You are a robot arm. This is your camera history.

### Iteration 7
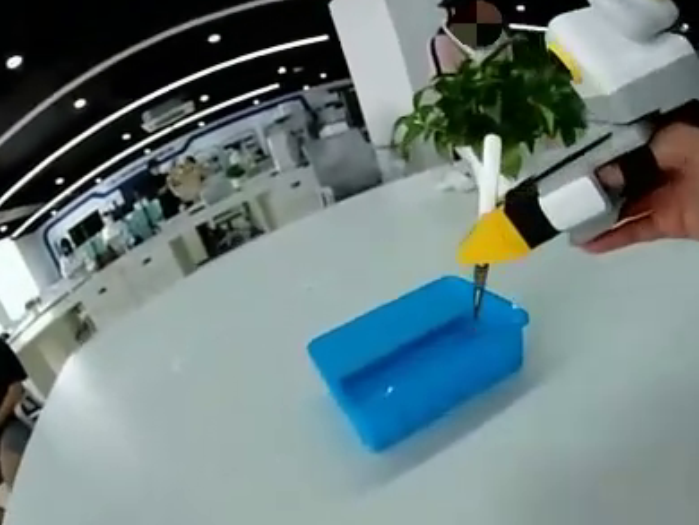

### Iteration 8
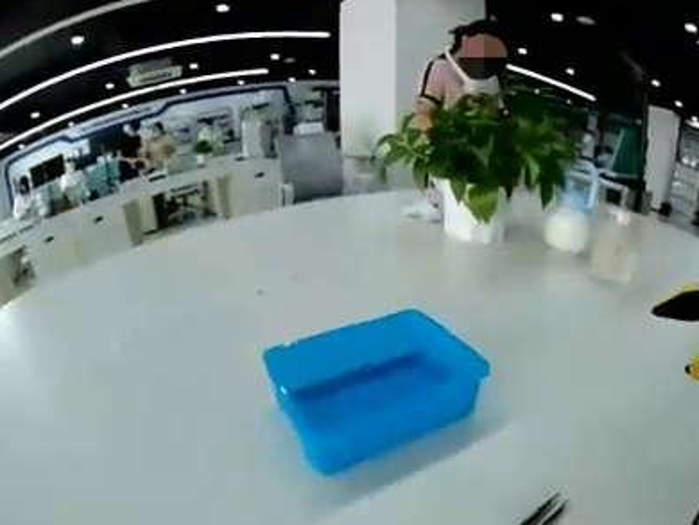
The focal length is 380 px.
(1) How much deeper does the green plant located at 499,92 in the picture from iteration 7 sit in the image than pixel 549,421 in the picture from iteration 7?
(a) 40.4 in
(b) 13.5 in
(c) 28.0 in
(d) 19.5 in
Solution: (b)
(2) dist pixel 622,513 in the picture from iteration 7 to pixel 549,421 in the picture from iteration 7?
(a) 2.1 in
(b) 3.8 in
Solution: (b)
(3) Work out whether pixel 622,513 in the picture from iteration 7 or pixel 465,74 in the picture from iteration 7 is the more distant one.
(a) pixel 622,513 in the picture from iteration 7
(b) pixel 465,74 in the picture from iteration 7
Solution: (b)
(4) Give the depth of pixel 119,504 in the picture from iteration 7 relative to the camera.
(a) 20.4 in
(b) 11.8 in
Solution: (b)
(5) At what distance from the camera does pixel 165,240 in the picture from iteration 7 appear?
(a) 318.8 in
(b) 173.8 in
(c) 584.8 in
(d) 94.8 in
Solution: (d)
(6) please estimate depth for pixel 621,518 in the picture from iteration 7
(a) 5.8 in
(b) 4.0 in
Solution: (a)
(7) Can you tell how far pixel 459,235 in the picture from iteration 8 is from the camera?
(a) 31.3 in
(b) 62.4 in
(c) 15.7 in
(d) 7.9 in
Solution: (a)
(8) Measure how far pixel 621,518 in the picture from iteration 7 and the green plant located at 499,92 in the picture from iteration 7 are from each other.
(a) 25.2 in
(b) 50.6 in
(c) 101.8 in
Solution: (a)
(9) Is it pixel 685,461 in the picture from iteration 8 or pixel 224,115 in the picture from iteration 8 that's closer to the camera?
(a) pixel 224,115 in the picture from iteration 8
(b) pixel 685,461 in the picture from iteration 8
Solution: (b)
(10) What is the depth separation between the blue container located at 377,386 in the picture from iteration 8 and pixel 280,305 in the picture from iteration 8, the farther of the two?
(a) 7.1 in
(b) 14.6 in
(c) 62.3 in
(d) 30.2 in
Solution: (a)
